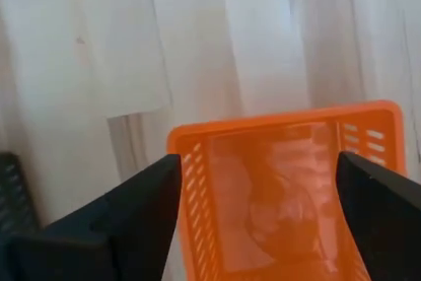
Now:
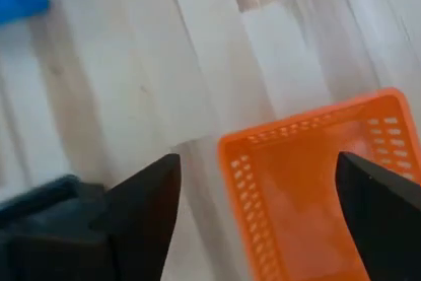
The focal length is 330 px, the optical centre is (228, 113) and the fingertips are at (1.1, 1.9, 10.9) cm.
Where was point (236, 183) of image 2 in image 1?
[185, 183]
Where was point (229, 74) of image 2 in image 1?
[194, 42]
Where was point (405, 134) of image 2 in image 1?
[390, 154]
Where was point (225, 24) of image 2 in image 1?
out of view
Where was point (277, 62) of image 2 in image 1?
[254, 37]
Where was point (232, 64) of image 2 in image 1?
[199, 30]
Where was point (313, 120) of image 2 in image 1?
[287, 121]
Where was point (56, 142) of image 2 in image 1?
out of view
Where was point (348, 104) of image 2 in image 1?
[333, 111]
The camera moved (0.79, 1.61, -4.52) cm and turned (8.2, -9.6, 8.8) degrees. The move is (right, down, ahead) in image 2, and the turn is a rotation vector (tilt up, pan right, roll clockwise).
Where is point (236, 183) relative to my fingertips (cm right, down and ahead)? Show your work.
Same point in image 1: (185, 183)
Lens distortion: small
Without the rotation = (185, 183) rotated by (-8.2, 9.6, -8.8) degrees = (255, 235)
Parallax in y = 235 - 183 = 52 px
Pixels from centre = 235 - 113 = 122 px
Depth = (focal length × move down - pixels from centre × move ahead) / parallax = (330 × 1.61 - 122 × (-4.52)) / 52 = (531.3 - (-551.44)) / 52 = 1082.74 / 52 = 20.8 cm
Right of the camera = (x - centre x) × depth / focal length = (236 - 228) × 20.8 / 330 = 0.5 cm
Down from the camera = (y - centre y) × depth / focal length = (183 - 113) × 20.8 / 330 = 4.4 cm
Offset = (right, down, depth) - fingertips = (0.5, 4.4, 20.8) - (1.1, 1.9, 10.9) = (-0.6, 2.5, 9.9) cm
Between the fingers? no
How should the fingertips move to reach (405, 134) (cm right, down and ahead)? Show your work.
Same point in image 1: (390, 154)
Lens distortion: small
Without the rotation = (390, 154) rotated by (-8.2, 9.6, -8.8) degrees = (480, 177)
Parallax in x = 480 - 405 = 75 px
Pixels from centre = 480 - 228 = 252 px
Depth = (focal length × move right - pixels from centre × move ahead) / parallax = (330 × 0.79 - 252 × (-4.52)) / 75 = (260.7 - (-1139.04)) / 75 = 1399.74 / 75 = 18.7 cm
Right of the camera = (x - centre x) × depth / focal length = (405 - 228) × 18.7 / 330 = 10.0 cm
Down from the camera = (y - centre y) × depth / focal length = (134 - 113) × 18.7 / 330 = 1.2 cm
Offset = (right, down, depth) - fingertips = (10.0, 1.2, 18.7) - (1.1, 1.9, 10.9) = (8.9, -0.7, 7.8) cm
Between the fingers? no
